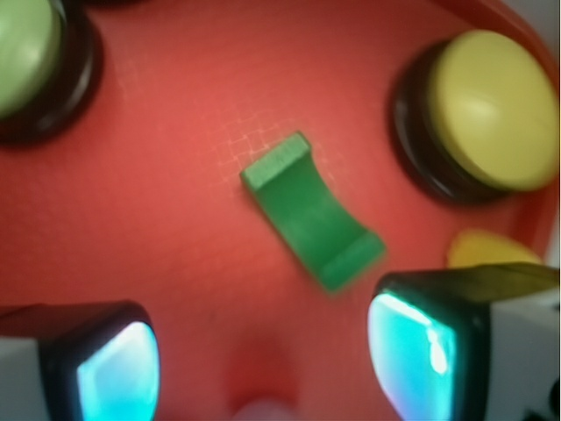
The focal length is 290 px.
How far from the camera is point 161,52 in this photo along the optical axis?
159 mm

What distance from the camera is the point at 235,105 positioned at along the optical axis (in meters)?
0.163

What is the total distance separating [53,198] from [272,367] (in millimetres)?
155

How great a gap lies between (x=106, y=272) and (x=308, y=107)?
0.147m

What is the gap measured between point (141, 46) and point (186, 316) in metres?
0.154

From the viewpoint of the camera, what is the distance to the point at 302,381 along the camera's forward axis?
161 millimetres

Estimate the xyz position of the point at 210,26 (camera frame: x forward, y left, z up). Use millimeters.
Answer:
(162, 32, 109)

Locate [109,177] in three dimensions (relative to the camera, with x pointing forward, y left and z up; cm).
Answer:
(15.7, 8.7, 2.1)

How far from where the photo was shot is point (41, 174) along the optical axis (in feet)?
0.504

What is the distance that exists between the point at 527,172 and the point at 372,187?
77 millimetres

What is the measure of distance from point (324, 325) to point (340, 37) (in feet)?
0.555

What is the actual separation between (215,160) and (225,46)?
6.7 cm

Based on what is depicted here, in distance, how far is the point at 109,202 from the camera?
0.157 meters

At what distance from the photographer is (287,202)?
15.3 cm

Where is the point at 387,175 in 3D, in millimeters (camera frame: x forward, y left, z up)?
(167, -71, 23)

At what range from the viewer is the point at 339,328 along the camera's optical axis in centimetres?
16.2

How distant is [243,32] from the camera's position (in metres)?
0.164

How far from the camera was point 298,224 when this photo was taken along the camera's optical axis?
0.505ft
